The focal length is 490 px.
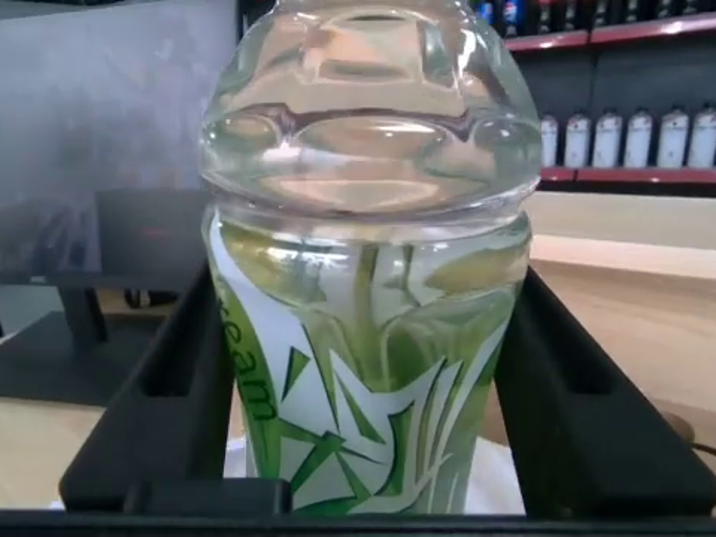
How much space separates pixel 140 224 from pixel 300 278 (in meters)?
0.450

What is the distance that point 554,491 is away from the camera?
0.263 ft

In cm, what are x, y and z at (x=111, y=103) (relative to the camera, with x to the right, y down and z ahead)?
(-24.5, -16.3, 46.1)

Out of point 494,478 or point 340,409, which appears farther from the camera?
point 494,478

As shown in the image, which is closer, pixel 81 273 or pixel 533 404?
pixel 533 404

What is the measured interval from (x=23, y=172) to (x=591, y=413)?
0.590m

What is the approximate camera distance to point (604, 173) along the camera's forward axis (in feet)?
5.511

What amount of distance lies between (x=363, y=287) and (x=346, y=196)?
15 mm

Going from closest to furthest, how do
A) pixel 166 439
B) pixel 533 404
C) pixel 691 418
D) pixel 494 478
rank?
pixel 166 439
pixel 533 404
pixel 494 478
pixel 691 418

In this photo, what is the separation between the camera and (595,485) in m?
0.067

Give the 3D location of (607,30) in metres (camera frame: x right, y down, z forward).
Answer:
(0.807, -0.774, 1.620)

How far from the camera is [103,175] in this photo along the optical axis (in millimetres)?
476

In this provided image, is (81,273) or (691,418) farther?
(81,273)

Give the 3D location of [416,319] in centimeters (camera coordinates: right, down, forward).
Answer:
(1.0, 0.9, 8.5)

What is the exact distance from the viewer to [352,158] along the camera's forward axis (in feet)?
0.261

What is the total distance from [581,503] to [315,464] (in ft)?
0.156

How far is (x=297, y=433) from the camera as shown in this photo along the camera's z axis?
0.307 feet

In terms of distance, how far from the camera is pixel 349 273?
79 millimetres

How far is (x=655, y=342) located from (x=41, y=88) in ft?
2.069

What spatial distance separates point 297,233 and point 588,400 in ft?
0.178

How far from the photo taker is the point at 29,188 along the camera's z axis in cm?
49.7

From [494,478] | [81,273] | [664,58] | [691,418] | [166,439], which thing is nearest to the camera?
[166,439]

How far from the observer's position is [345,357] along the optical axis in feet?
0.278
